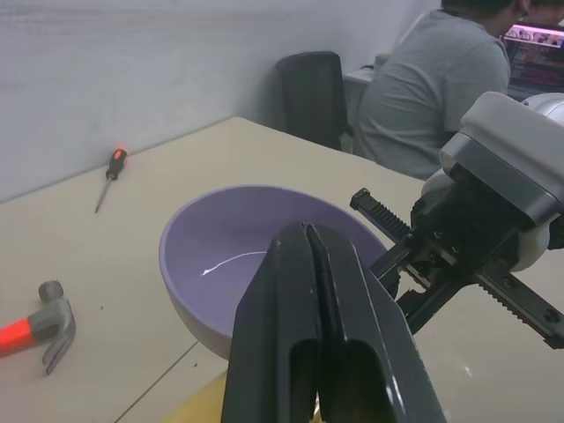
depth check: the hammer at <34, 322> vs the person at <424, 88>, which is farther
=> The person
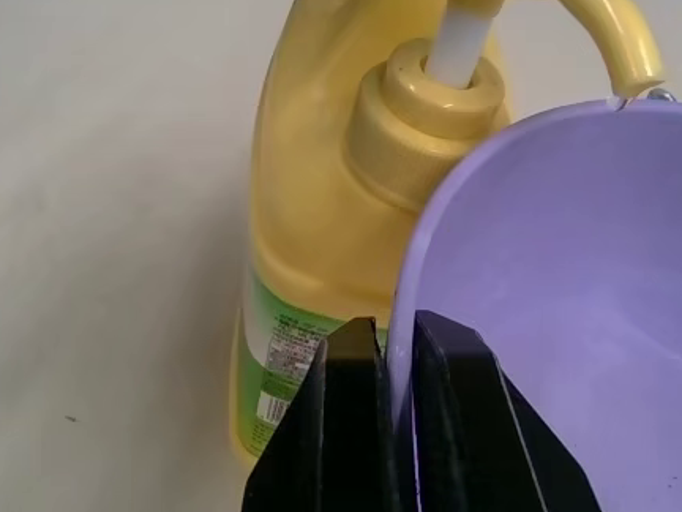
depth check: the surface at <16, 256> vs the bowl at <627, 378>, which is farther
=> The surface at <16, 256>
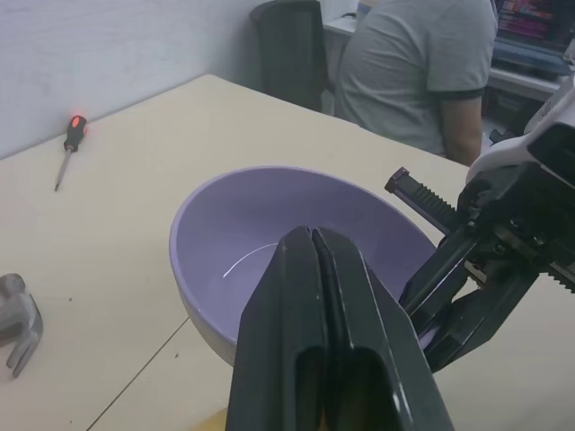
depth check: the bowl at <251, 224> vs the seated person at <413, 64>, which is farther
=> The seated person
